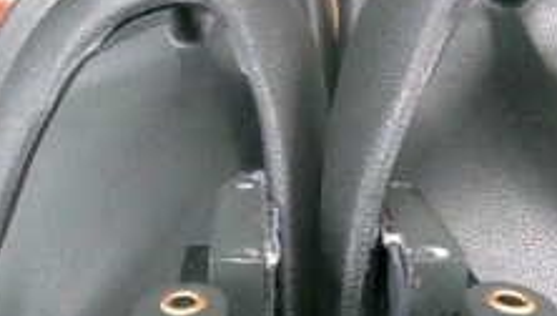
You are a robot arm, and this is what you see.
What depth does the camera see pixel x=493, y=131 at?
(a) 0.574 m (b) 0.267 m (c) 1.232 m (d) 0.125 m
(d)
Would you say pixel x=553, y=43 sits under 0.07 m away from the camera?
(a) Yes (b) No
(b)
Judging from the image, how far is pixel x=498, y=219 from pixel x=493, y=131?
0.021 m
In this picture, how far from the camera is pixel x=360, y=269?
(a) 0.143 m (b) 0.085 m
(b)
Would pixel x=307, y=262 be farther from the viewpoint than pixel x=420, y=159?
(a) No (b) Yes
(a)
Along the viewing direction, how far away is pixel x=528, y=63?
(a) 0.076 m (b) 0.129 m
(b)
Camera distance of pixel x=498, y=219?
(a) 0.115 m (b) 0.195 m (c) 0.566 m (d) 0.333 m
(a)
